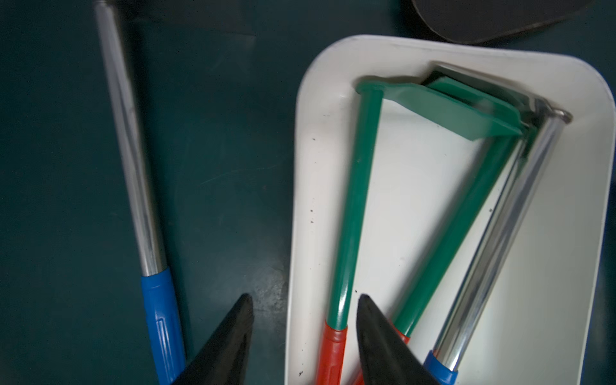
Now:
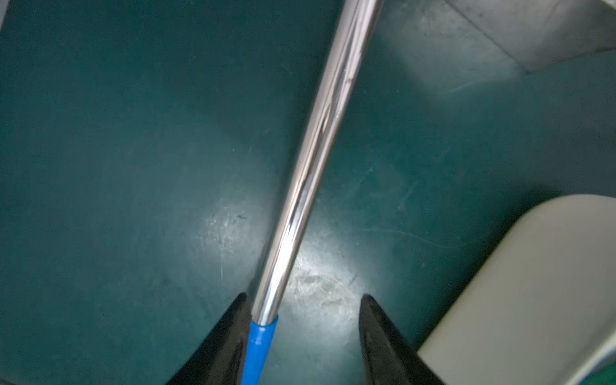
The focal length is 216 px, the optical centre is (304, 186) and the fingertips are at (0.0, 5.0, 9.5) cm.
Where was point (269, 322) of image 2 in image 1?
[157, 271]
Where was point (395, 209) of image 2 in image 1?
[220, 158]
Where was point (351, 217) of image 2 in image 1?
[192, 177]
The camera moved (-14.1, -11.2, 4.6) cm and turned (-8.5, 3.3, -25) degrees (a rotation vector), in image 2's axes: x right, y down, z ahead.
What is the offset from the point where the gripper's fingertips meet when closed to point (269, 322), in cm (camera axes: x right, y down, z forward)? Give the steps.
Match in image 1: (157, 271)
Lens distortion: small
Corrected for the turn = (157, 271) rotated by (8.5, -3.3, 25) degrees = (126, 167)
Parallax in y = 167 - 322 = -155 px
Pixels from centre = 167 - 186 = -19 px
Depth = (focal length * move down - pixels from centre * move ahead) / parallax = (216 * (-11.2) - (-19) * 4.6) / (-155) = (-2419.2 - (-87.4)) / (-155) = -2331.8 / (-155) = 15.0 cm
Right of the camera ≈ -2.5 cm
Down from the camera ≈ 8.9 cm
Offset = (right, down, depth) - fingertips = (-2.5, 8.9, 15.0) - (0.0, 5.0, 9.5) = (-2.5, 3.9, 5.5) cm
If I closed now, would that point be between the fingertips? no
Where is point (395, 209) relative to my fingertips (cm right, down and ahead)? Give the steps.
Match in image 1: (220, 158)
Lens distortion: small
Corrected for the turn = (220, 158) rotated by (8.5, -3.3, 25) degrees = (230, 86)
Parallax in x = 230 - 395 = -165 px
Pixels from centre = 230 - 304 = -74 px
Depth = (focal length * move right - pixels from centre * move ahead) / parallax = (216 * (-14.1) - (-74) * 4.6) / (-165) = (-3045.6 - (-340.4)) / (-165) = -2705.2 / (-165) = 16.4 cm
Right of the camera = (x - centre x) * depth / focal length = (395 - 304) * 16.4 / 216 = 6.9 cm
Down from the camera = (y - centre y) * depth / focal length = (209 - 186) * 16.4 / 216 = 1.7 cm
Offset = (right, down, depth) - fingertips = (6.9, 1.7, 16.4) - (0.0, 5.0, 9.5) = (6.9, -3.3, 6.9) cm
If I closed now, would that point be between the fingertips? no
